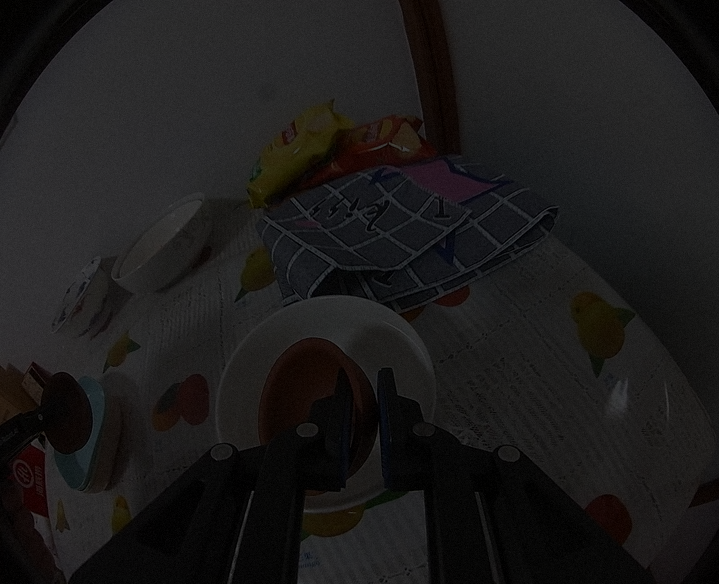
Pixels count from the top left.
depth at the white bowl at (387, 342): 6 inches
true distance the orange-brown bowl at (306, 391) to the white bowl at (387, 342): 2 inches
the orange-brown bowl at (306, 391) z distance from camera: 5 inches
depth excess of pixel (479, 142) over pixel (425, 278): 8 inches
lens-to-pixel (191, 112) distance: 12 inches
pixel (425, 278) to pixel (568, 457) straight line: 7 inches
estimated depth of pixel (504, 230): 8 inches
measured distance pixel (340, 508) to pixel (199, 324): 10 inches
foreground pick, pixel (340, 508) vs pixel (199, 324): pixel (340, 508)
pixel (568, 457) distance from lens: 5 inches
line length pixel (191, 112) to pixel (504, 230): 19 inches
